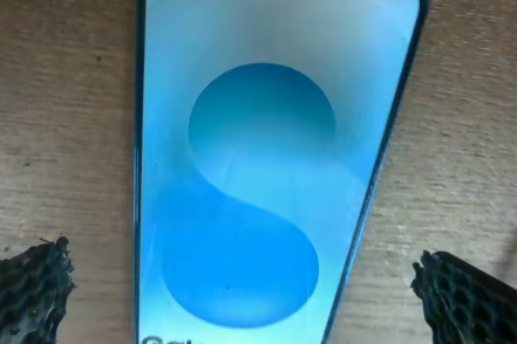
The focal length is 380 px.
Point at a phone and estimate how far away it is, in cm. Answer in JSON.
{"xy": [278, 33], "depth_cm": 10.3}
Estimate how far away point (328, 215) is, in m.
0.13
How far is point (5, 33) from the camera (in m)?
0.11
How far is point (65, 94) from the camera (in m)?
0.12
